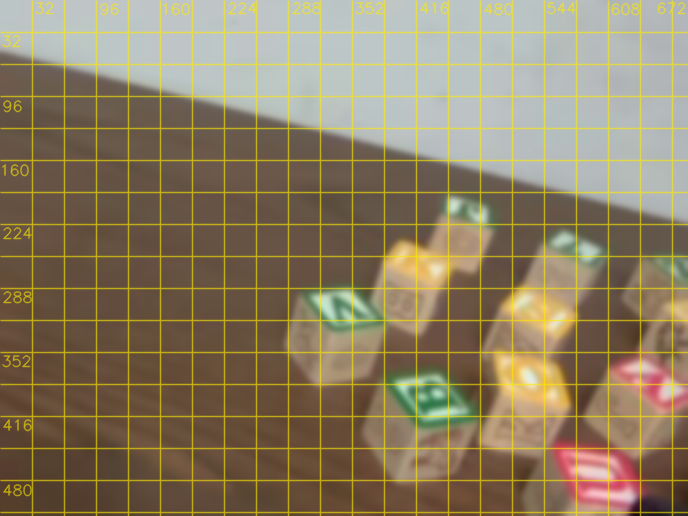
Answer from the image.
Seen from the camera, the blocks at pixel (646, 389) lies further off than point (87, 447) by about eighty millimetres.
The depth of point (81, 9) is five hundred ninety-six millimetres.
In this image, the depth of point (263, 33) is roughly five hundred ninety-seven millimetres.
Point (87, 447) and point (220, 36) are three hundred sixty-three millimetres apart.
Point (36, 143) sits five hundred five millimetres from the camera.
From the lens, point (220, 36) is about six hundred millimetres away.
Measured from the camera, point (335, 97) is six hundred seventeen millimetres away.
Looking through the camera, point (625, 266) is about five hundred sixty-three millimetres away.
